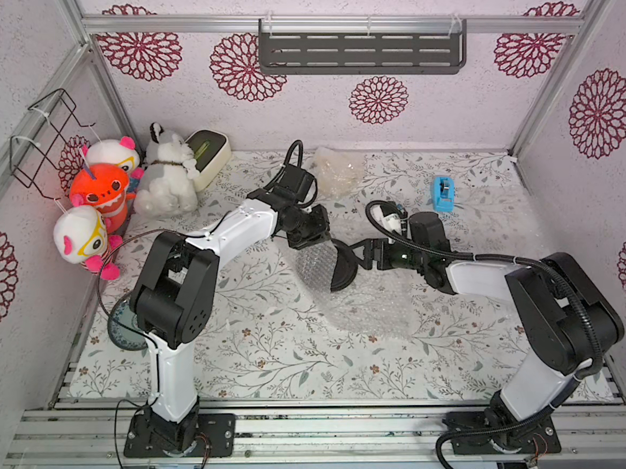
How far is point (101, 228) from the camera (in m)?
0.852
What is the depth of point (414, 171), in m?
1.204
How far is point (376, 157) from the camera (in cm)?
123.5
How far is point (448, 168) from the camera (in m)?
1.206
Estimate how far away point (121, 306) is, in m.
0.914
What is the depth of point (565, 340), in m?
0.475
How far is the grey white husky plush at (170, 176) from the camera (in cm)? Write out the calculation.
Real size ≈ 20.8 cm
Edges: (162, 216), (179, 137)
Size in pixels = sqrt((179 - 162)^2 + (216 - 137)^2) = 81 px
Focal length ≈ 400 px
Depth = focal length * real size / size in pixels = 400 * 20.8 / 81 = 102.7 cm
